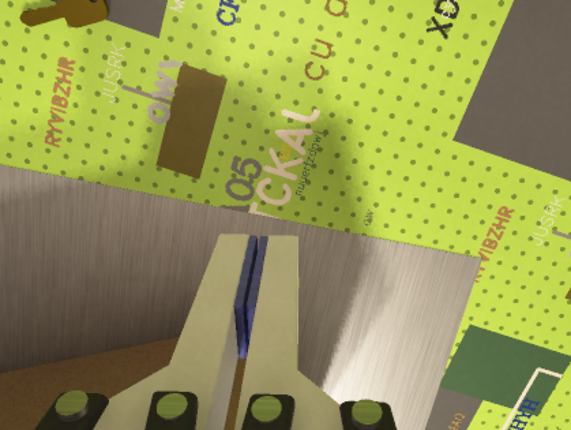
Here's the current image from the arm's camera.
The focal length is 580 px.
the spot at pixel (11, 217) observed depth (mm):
317
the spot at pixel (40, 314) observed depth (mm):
340
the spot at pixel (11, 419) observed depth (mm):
309
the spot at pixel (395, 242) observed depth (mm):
302
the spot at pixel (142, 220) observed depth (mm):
310
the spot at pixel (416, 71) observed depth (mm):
267
